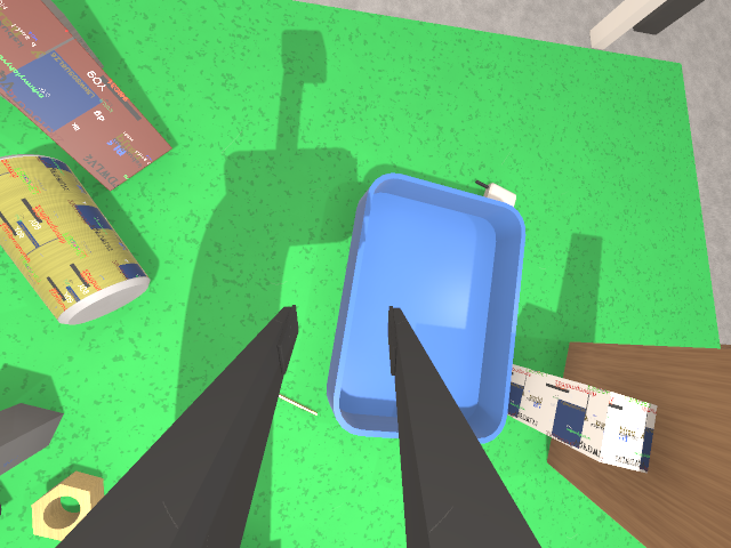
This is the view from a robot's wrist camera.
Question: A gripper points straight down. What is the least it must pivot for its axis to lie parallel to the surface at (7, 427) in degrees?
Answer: 0°

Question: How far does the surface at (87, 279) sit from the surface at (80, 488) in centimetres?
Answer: 17.4 cm

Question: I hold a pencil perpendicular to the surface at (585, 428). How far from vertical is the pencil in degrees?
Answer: 90°

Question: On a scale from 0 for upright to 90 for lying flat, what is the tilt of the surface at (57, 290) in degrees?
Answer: 71°

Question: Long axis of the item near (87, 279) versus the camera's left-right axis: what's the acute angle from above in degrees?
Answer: 55°

